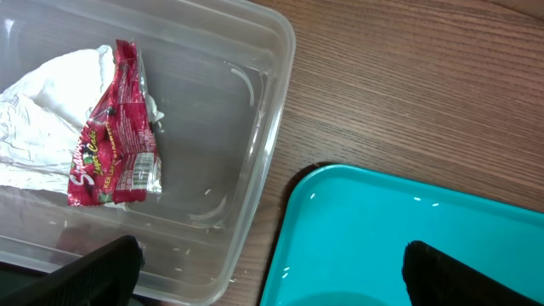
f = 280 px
<question>Give the depth of the red wrapper at x=116, y=161 relative to the camera.</question>
<answer>around 22.3 cm</answer>
<question>left or right to line up w/ the red wrapper at x=116, y=161?</question>
<answer>left</answer>
